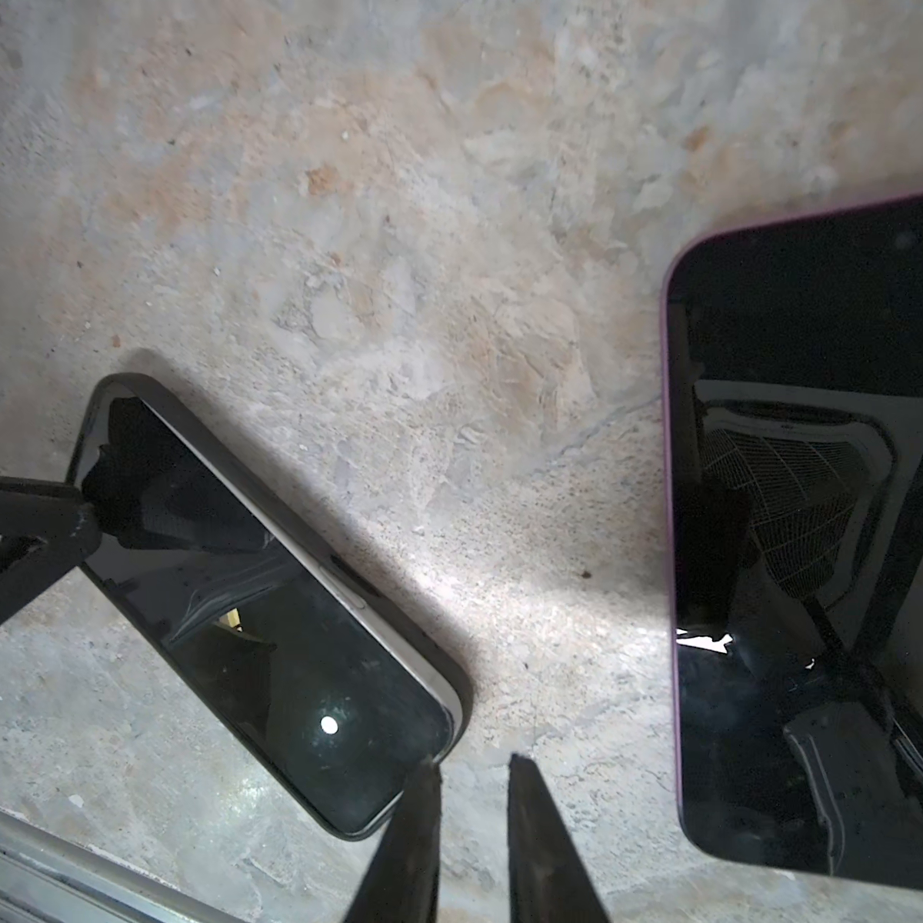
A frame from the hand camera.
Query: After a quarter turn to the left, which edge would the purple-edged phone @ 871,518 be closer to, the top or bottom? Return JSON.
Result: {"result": "top"}
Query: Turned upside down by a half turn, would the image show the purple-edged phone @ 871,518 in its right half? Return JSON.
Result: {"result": "no"}
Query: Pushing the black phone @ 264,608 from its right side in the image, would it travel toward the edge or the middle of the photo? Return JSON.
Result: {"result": "the edge"}
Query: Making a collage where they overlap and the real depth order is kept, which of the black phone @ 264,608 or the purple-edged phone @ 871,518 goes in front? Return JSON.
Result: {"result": "the purple-edged phone"}
